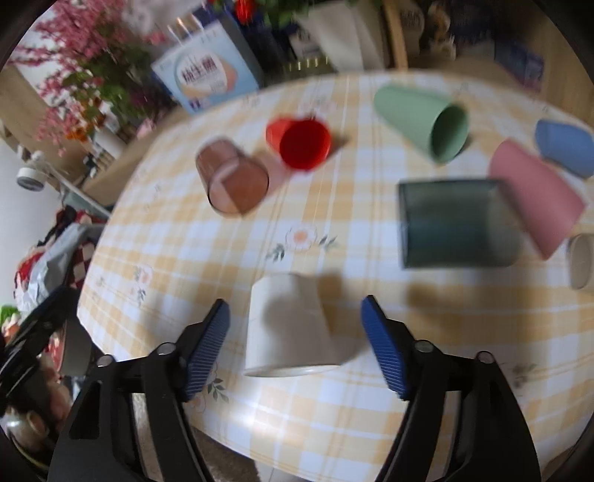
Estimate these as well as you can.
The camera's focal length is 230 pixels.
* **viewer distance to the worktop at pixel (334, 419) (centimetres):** 14
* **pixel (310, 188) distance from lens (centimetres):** 25
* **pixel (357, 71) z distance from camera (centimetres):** 36
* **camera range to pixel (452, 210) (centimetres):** 12
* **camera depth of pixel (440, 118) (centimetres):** 19
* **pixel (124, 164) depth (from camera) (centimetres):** 76
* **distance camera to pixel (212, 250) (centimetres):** 26
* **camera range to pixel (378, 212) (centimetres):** 20
